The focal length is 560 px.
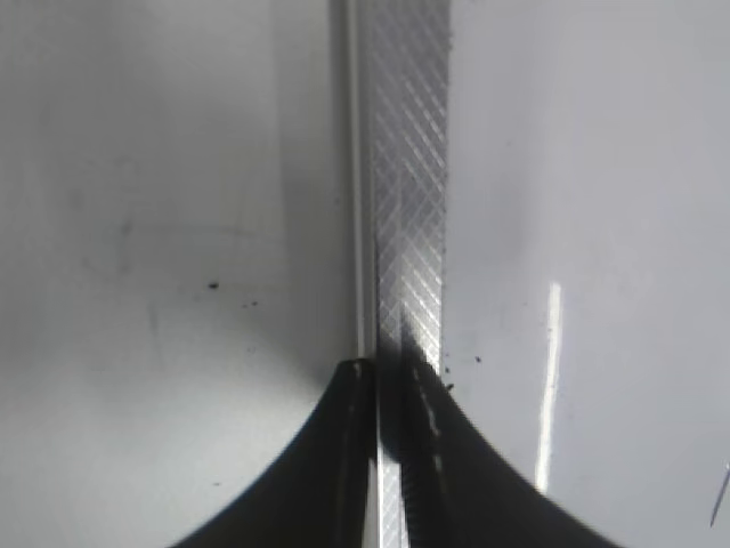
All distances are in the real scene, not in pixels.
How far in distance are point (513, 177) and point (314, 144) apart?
4.2 cm

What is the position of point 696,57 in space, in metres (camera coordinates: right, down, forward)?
(0.072, -0.043, 0.124)

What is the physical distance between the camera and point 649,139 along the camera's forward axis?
126 mm

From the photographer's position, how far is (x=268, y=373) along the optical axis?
11.8 centimetres

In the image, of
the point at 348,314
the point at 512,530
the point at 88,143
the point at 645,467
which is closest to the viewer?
the point at 512,530

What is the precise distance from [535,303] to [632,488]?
0.07 meters

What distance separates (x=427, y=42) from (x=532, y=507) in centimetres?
7.5

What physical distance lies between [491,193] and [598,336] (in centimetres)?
4.7

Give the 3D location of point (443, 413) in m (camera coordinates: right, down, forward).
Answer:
(0.013, 0.026, 0.093)

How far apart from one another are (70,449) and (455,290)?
0.274 ft

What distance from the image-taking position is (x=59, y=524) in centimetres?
11.5

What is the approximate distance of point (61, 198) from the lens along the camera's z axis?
9.8 cm

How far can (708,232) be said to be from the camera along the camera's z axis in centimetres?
13.6

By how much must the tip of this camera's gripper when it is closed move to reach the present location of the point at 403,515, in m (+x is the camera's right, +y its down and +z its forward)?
(0.006, 0.021, 0.003)

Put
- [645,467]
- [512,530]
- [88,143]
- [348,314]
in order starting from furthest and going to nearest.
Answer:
1. [645,467]
2. [348,314]
3. [88,143]
4. [512,530]

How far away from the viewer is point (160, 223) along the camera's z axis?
103mm

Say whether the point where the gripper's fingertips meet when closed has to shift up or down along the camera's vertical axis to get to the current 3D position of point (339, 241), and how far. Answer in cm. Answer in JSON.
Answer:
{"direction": "up", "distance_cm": 3.8}

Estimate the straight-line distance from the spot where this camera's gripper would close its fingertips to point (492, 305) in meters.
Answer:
0.04

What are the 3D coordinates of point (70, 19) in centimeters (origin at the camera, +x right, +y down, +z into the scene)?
(-4.7, -3.8, 9.0)

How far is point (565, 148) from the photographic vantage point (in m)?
0.12

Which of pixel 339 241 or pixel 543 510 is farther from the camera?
pixel 339 241

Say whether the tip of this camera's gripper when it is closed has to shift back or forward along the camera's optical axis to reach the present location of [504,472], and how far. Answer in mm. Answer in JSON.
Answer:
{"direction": "back", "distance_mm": 42}

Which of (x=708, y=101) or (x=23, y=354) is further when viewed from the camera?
(x=708, y=101)

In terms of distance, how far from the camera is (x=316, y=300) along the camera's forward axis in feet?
0.38

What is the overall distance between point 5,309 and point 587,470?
140 mm

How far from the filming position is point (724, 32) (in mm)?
124
